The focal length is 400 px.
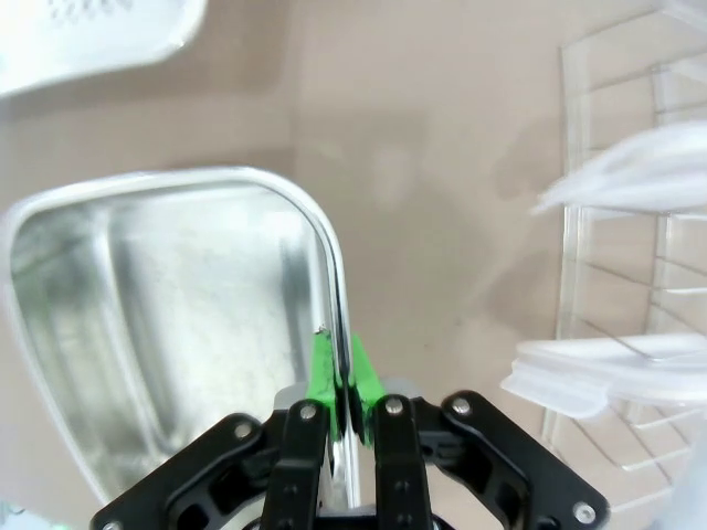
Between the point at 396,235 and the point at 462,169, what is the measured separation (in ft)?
0.19

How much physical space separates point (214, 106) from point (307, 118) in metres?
0.06

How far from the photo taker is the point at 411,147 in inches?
9.25

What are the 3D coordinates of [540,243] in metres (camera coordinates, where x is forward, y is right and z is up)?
(0.241, 0.118, 0.017)

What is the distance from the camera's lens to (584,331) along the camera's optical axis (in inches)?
9.77

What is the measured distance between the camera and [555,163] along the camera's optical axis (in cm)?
23.2

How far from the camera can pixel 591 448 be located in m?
0.26

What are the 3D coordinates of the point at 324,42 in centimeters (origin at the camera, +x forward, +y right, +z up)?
(22.6, -2.2, 14.5)

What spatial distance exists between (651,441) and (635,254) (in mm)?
171

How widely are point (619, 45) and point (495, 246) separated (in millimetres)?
181

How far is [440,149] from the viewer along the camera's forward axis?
9.21 inches

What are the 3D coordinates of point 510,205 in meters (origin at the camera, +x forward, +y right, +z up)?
(0.238, 0.096, 0.041)

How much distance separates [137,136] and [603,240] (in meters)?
0.33

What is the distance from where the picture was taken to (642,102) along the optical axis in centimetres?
21.9

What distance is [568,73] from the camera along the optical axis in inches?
8.65

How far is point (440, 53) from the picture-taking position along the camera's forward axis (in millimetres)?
223

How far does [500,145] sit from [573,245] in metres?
0.08

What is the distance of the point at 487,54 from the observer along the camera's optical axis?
222mm
